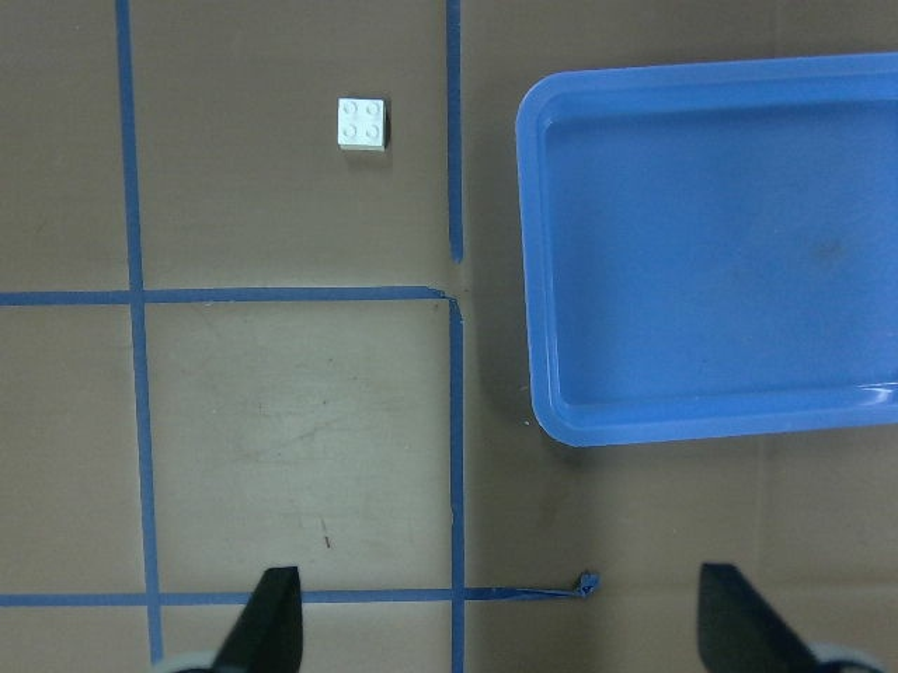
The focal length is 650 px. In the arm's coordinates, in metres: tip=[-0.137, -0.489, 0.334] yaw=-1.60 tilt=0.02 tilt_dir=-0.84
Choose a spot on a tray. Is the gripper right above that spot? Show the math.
Tray: at (709, 204)
Going straight down, the gripper lands at: (463, 371)
Error right in the image ≈ 0.186 m
Error up in the image ≈ 0.126 m
Image right, in the arm's axes = (cos(yaw), sin(yaw)) = (cos(-1.60), sin(-1.60)) = (-0.029, -1.000)
Image up, in the arm's axes = (-sin(yaw), cos(yaw)) = (1.000, -0.029)
Move = error right * image right + error up * image up = 0.186 * (-0.029, -1.000) + 0.126 * (1.000, -0.029) = (0.121, -0.190) m
Target = tip + move = (-0.137, -0.489) + (0.121, -0.190) = (-0.016, -0.679) m
Length of the move = sqrt(0.121^2 + (-0.190)^2) = 0.225 m
Lined up (within 0.02 m)? 0.225 >= 0.02, so no
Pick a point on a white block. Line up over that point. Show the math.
White block: at (359, 115)
Going straight down, the gripper lands at: (463, 371)
Error right in the image ≈ -0.075 m
Error up in the image ≈ 0.191 m
Image right, in the arm's axes = (cos(yaw), sin(yaw)) = (cos(-1.60), sin(-1.60)) = (-0.029, -1.000)
Image up, in the arm's axes = (-sin(yaw), cos(yaw)) = (1.000, -0.029)
Move = error right * image right + error up * image up = -0.075 * (-0.029, -1.000) + 0.191 * (1.000, -0.029) = (0.193, 0.069) m
Target = tip + move = (-0.137, -0.489) + (0.193, 0.069) = (0.056, -0.420) m
Length of the move = sqrt(0.193^2 + 0.069^2) = 0.205 m
Lined up before moving (within 0.02 m)? 0.205 >= 0.02, so no
